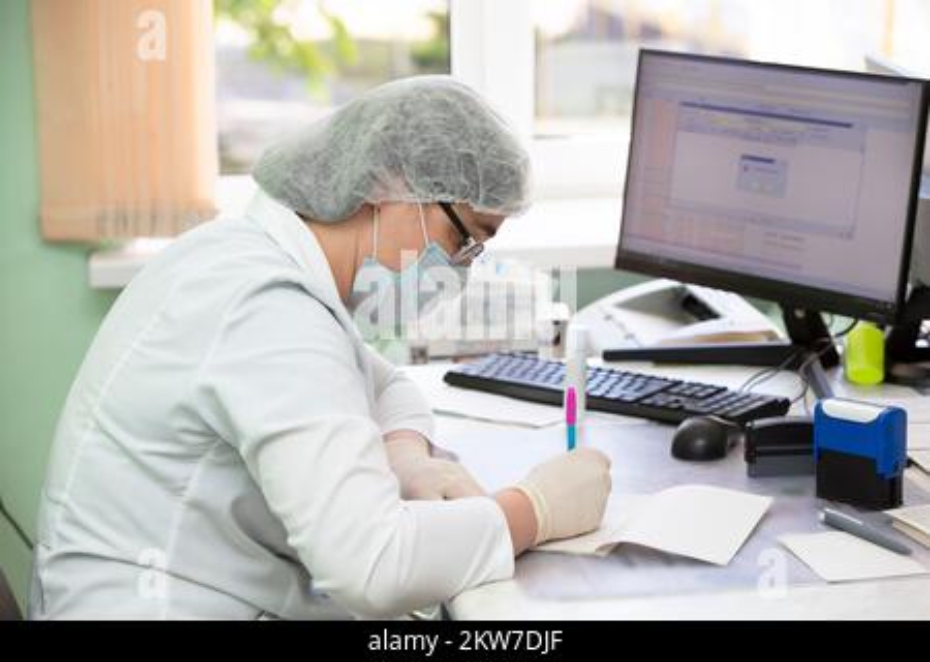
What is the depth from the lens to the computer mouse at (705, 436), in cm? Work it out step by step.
Opposite edges: (672, 438), (739, 437)
Actual span across the line of sight ≈ 8.0 cm
Span in the image = √((739 - 672)² + (438 - 437)²) = 67 px
Focal length ≈ 2090 px
Depth = focal length × actual span / span in the image = 2090 × 8.0 / 67 = 249.6 cm
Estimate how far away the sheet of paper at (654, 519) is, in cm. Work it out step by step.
Opposite edges: (539, 550), (771, 497)
Actual span across the line of sight ≈ 25.6 cm
Span in the image = √((771 - 539)² + (550 - 497)²) = 238 px
Depth = focal length × actual span / span in the image = 2090 × 25.6 / 238 = 224.8 cm
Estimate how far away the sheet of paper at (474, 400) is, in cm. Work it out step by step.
Opposite edges: (405, 368), (552, 426)
Actual span across the line of sight ≈ 20.5 cm
Span in the image = √((552 - 405)² + (426 - 368)²) = 158 px
Depth = focal length × actual span / span in the image = 2090 × 20.5 / 158 = 271.2 cm
